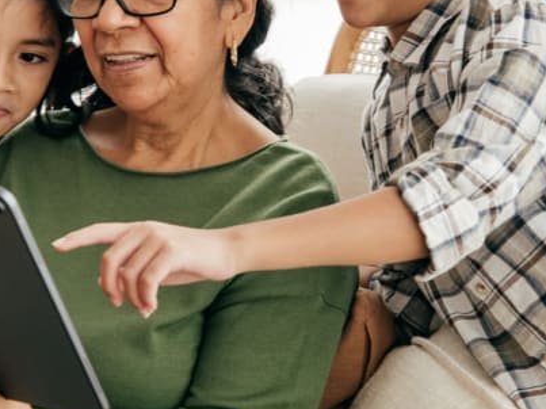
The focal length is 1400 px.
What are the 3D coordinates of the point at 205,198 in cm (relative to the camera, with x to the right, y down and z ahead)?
(-7, -1, 145)

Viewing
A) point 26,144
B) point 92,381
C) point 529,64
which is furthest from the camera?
point 26,144

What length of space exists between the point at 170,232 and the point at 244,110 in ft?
1.51

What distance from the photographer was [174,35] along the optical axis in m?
1.40

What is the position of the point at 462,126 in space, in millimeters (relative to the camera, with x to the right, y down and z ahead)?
(172, -71, 1275)

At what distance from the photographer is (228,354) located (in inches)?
53.6

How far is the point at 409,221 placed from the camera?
4.03 feet

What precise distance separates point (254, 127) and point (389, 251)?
33 centimetres

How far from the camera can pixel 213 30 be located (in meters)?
1.44

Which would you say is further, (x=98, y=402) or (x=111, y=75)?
(x=111, y=75)

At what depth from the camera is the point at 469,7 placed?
1409 mm

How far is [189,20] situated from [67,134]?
0.23 metres

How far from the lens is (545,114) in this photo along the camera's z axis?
1.31 m

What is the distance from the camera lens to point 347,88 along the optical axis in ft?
6.12

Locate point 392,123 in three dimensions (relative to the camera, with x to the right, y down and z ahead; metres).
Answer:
(0.13, -0.09, 1.49)

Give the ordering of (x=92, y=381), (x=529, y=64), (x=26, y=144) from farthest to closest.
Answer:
1. (x=26, y=144)
2. (x=529, y=64)
3. (x=92, y=381)

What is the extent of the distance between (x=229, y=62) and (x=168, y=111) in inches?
4.7

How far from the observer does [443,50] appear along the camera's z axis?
4.61 feet

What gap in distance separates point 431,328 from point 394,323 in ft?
0.14

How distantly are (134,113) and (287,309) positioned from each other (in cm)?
26

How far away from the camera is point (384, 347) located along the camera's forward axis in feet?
4.89

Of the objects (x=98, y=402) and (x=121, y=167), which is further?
(x=121, y=167)
